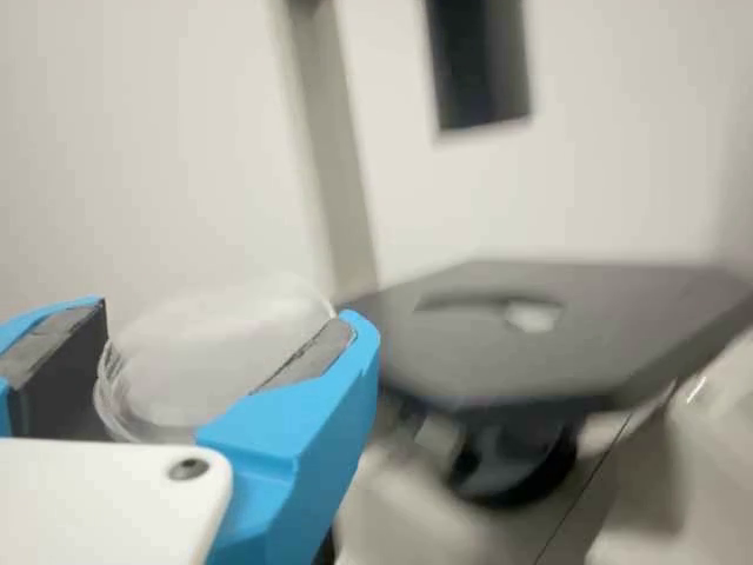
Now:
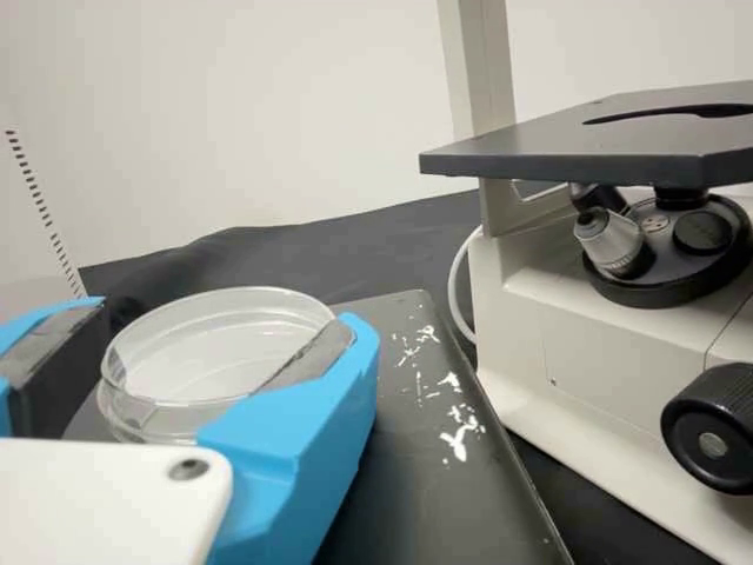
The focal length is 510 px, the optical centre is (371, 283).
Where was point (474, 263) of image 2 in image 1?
hidden
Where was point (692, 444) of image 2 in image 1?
out of view
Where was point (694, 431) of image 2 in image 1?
out of view
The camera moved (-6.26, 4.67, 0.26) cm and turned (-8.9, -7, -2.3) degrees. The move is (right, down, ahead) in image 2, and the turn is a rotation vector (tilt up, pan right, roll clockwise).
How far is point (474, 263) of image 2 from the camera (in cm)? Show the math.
In image 1: hidden, so can't triangulate
Depth by eye ~ 28.1 cm
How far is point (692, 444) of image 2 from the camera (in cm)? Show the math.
In image 1: out of view, so can't triangulate
Depth by eye ~ 16.5 cm
